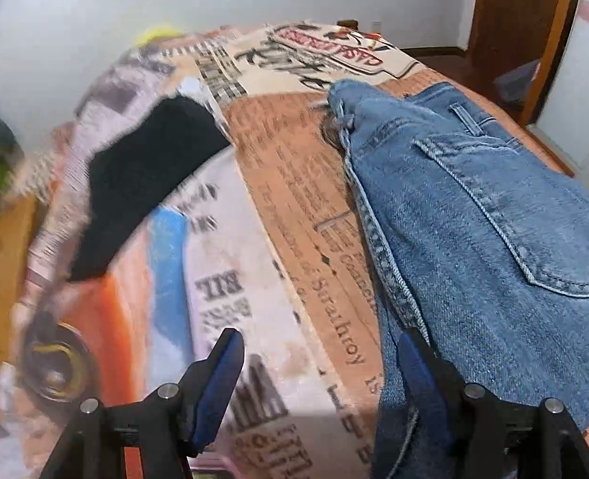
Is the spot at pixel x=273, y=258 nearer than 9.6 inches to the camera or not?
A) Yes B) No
A
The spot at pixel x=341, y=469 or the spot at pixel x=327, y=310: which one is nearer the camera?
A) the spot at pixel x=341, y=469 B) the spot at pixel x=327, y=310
A
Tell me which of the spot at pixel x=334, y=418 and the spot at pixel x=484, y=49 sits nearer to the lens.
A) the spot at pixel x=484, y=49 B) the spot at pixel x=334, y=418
B
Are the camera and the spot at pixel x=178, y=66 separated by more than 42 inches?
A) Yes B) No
B
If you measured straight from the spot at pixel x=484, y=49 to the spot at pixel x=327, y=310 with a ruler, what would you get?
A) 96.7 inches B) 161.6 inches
A
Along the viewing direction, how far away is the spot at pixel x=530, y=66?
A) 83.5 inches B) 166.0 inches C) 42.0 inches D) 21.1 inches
C
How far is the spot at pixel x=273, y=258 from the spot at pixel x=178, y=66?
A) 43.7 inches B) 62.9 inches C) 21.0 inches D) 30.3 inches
C
